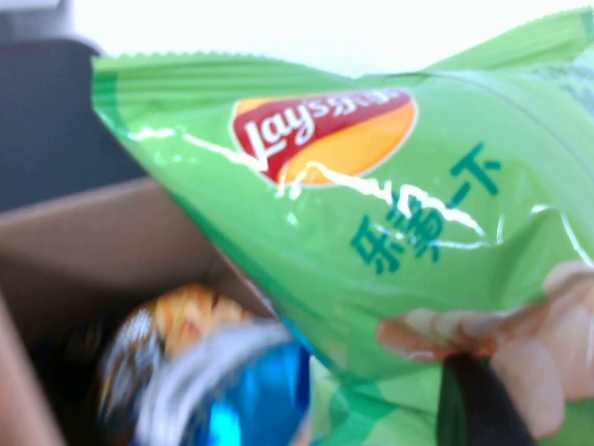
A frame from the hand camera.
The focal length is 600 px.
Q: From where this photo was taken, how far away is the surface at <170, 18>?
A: About 0.471 metres
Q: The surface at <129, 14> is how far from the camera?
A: About 0.512 metres
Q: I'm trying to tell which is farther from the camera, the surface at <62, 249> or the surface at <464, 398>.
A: The surface at <62, 249>
